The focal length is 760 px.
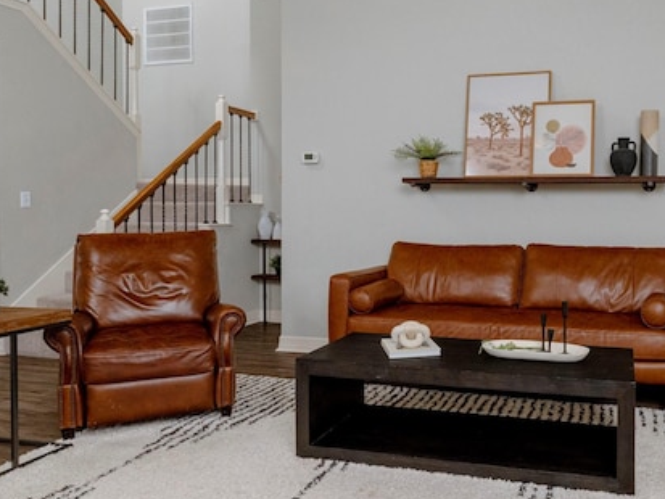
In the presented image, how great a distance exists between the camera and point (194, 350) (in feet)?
12.4

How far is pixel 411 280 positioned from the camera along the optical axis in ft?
16.6

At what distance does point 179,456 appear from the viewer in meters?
3.33

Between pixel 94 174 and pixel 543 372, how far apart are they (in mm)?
5245

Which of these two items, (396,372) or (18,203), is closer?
(396,372)

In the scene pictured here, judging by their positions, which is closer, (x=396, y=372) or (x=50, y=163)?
(x=396, y=372)

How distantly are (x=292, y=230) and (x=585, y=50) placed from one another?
2.48 metres

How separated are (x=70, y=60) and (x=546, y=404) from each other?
16.4 ft

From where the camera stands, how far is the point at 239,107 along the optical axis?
8.44m

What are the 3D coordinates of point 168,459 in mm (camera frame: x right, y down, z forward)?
(-702, 900, 3294)

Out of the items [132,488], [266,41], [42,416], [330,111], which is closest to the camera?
[132,488]

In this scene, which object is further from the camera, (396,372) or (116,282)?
(116,282)

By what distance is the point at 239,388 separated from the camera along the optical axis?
4.60 meters

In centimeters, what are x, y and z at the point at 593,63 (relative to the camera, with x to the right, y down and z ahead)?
(175, -125, 501)

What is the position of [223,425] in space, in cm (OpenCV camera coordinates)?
(-54, 87, 379)

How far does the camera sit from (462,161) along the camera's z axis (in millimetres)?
5344

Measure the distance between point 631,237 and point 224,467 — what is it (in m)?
3.18

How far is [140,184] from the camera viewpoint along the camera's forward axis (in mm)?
7896

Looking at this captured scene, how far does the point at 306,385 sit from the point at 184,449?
668 mm

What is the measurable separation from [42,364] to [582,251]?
3.81 metres

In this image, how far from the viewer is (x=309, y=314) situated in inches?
230

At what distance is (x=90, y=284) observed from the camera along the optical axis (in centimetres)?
414

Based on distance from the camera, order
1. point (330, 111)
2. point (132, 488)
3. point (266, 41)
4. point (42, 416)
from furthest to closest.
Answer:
point (266, 41), point (330, 111), point (42, 416), point (132, 488)
